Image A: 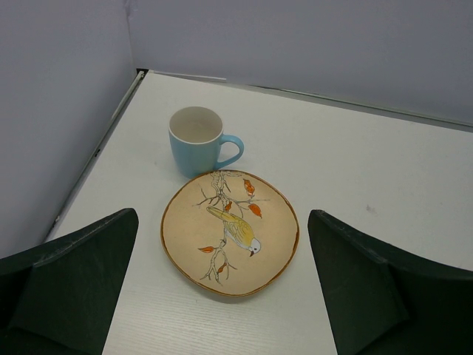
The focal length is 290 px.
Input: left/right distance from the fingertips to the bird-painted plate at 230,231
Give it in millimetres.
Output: right 1
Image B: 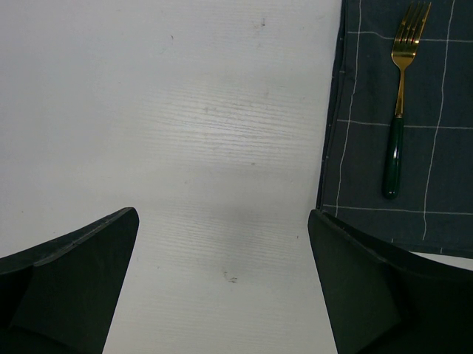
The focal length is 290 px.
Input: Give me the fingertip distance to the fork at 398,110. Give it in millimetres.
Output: 241
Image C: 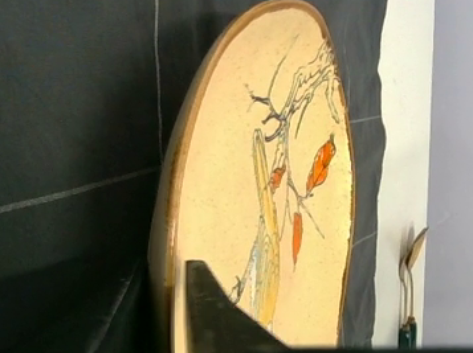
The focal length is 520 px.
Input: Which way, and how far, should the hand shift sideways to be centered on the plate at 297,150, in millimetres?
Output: right 57
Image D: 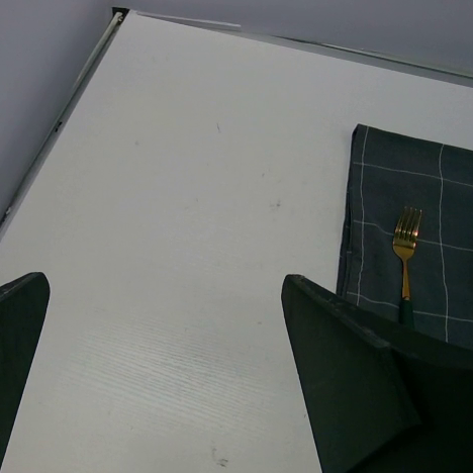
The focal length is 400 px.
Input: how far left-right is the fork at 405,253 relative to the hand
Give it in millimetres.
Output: right 251
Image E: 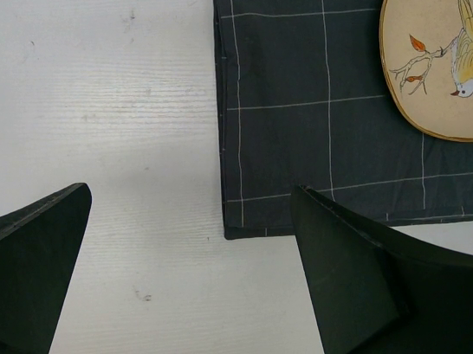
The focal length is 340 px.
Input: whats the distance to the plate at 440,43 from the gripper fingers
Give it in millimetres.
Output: 335
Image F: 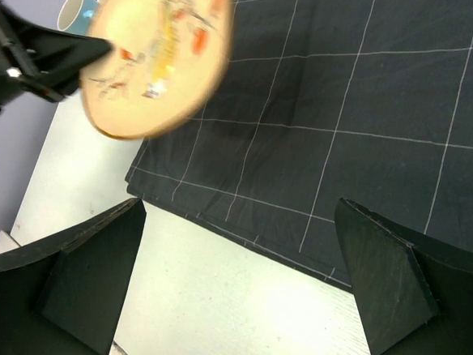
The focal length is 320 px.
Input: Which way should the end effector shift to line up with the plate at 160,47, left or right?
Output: left
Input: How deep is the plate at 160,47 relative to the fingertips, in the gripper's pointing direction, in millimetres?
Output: 210
